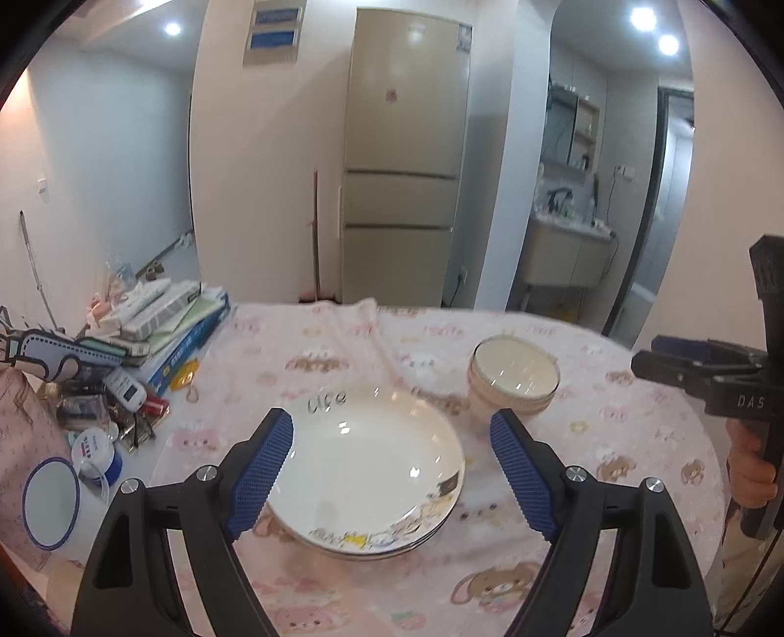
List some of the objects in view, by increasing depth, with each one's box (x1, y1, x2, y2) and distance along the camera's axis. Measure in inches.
1. white plate: [268, 387, 465, 556], 11.8 in
2. white bowl: [467, 336, 560, 425], 14.9 in
3. white plate: [473, 335, 560, 399], 15.1 in
4. blue book: [147, 295, 229, 396], 17.6 in
5. beige refrigerator: [341, 9, 472, 306], 38.7 in
6. bathroom sink: [535, 213, 611, 241], 63.5 in

